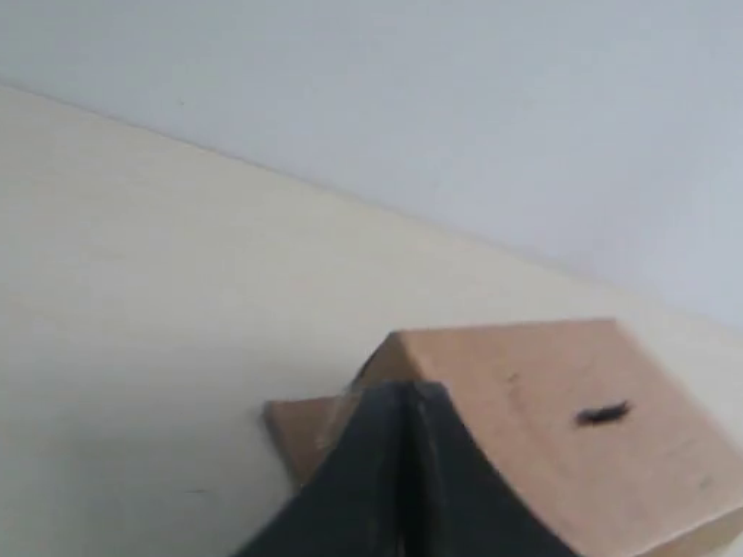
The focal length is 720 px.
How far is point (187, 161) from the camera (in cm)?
62.6
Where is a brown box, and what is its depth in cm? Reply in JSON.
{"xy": [650, 489], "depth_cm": 31.8}
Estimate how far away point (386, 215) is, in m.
0.706
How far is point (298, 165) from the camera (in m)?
0.683
